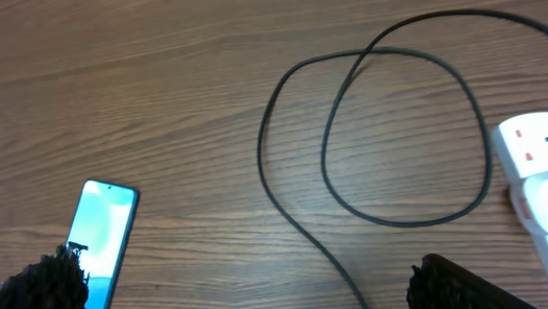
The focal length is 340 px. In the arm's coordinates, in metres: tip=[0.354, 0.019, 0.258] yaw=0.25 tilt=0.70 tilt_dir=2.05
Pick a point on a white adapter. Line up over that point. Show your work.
White adapter: pixel (540, 141)
Going straight down, the gripper lands at: (306, 243)
Error right in the image ≈ 0.213 m
Error up in the image ≈ 0.092 m
Image right, in the arm's axes = (cos(yaw), sin(yaw)) = (cos(0.25), sin(0.25)) = (0.969, 0.247)
Image up, in the arm's axes = (-sin(yaw), cos(yaw)) = (-0.247, 0.969)
Move = error right × image right + error up × image up = 0.213 × (0.969, 0.247) + 0.092 × (-0.247, 0.969) = (0.184, 0.142) m
New position = tip + move = (0.354, 0.019) + (0.184, 0.142) = (0.538, 0.161) m
Distance to move = √(0.184² + 0.142²) = 0.232 m
Lined up before moving (within 0.02 m)? 0.232 ≥ 0.02, so no
